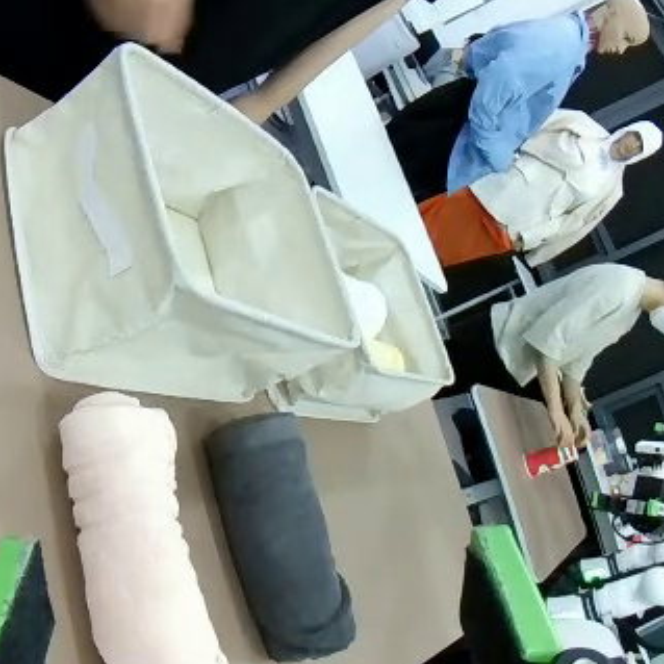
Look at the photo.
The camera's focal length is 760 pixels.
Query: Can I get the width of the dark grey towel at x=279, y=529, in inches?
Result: 3.2 inches
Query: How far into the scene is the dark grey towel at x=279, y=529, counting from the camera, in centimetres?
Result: 58.4 centimetres
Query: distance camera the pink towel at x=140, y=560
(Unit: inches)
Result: 17.2 inches
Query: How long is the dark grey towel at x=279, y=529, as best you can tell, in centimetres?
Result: 20.1 centimetres
